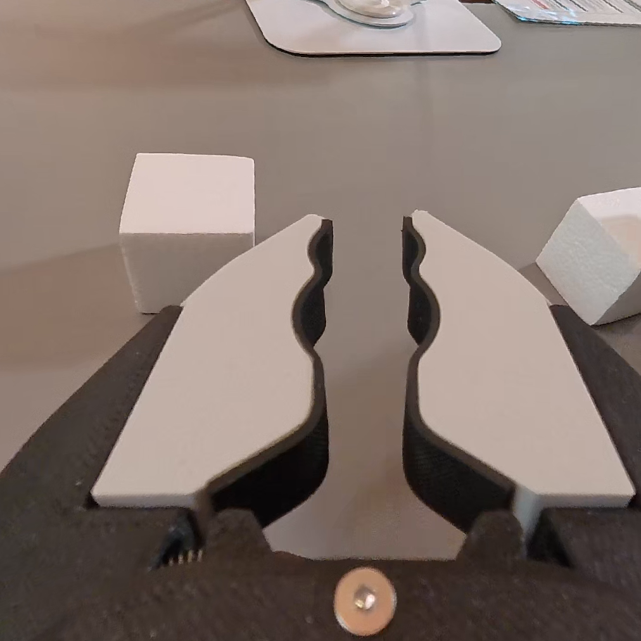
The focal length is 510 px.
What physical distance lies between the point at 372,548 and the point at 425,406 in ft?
0.419

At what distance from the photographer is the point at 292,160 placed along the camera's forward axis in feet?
1.006

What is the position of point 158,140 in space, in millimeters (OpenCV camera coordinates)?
(-94, -108, 303)

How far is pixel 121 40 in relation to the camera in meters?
0.366

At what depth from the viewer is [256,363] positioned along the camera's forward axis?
0.278ft

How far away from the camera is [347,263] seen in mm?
261

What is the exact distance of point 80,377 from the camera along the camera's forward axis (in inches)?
8.37

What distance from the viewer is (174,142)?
0.997ft

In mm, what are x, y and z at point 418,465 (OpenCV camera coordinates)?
(15, 20, 76)

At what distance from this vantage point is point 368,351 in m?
0.232

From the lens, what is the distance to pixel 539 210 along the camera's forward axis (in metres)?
0.302
